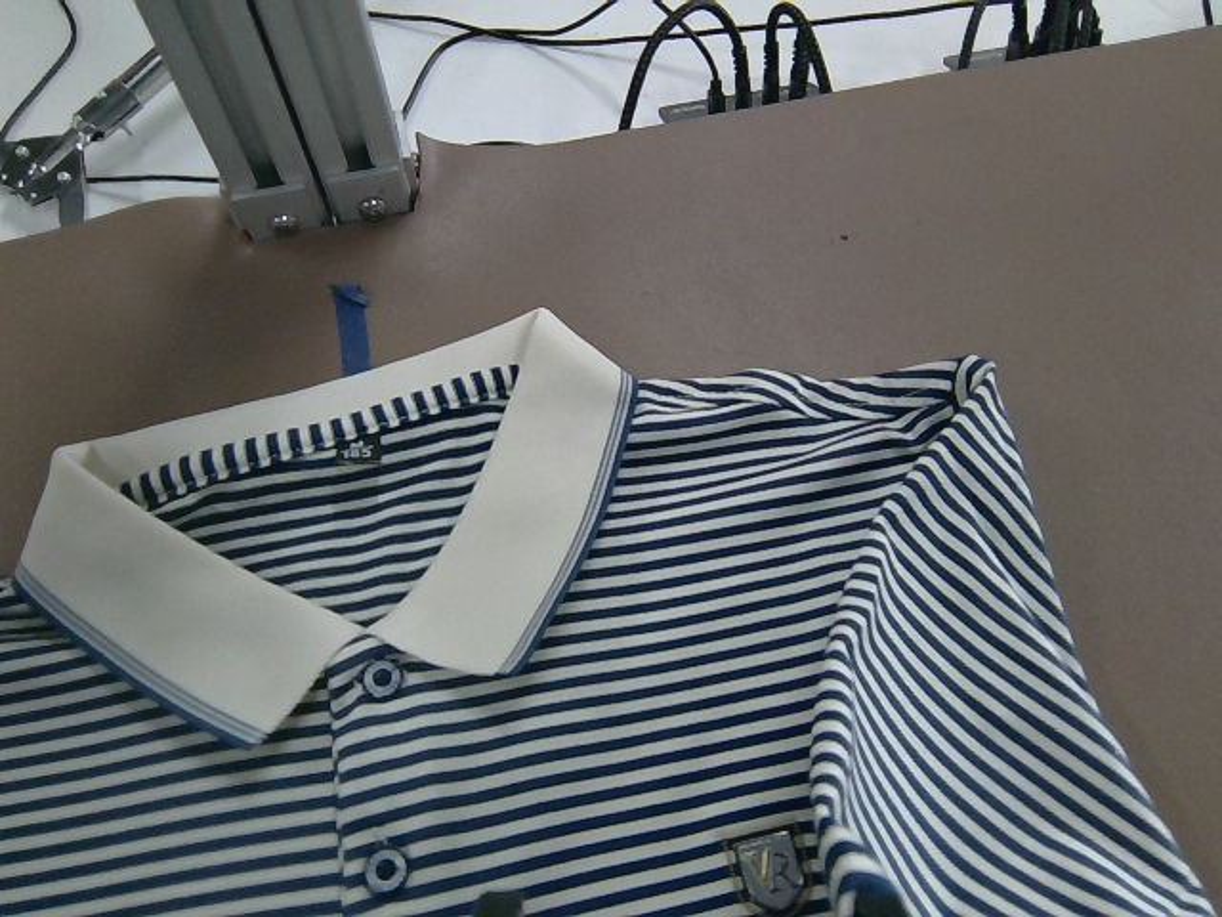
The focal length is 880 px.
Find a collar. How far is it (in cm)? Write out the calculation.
Location: (226, 648)
Opposite edges: (61, 625), (615, 465)
Size in pixels = sqrt((615 - 61)^2 + (625 - 465)^2) = 577 px
Actual size ≈ 16.9 cm
Distance from the camera = focal length * actual size / size in pixels = 880 * 16.9 / 577 = 25.8 cm
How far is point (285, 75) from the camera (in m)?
0.281
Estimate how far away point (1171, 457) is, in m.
0.291
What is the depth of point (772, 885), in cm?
22.4
